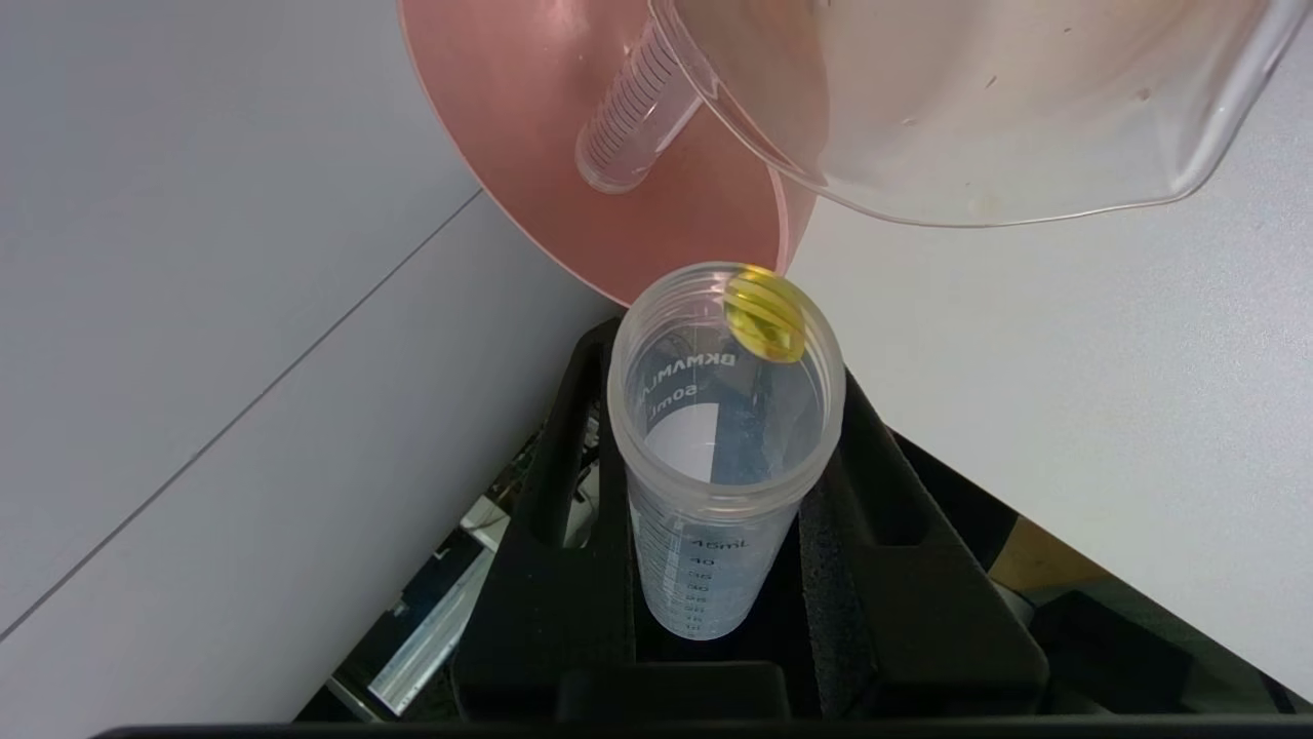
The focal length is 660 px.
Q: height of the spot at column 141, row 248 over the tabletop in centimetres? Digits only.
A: 18.4
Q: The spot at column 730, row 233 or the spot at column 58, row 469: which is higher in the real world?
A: spot at column 58, row 469
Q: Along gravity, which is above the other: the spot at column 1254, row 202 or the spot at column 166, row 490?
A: spot at column 166, row 490
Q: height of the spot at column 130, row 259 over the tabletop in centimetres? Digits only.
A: 18.9
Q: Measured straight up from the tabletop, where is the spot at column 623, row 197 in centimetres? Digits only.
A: 4.8
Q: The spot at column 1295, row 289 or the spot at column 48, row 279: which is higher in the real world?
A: spot at column 48, row 279
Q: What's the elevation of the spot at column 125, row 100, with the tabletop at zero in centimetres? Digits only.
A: 15.2
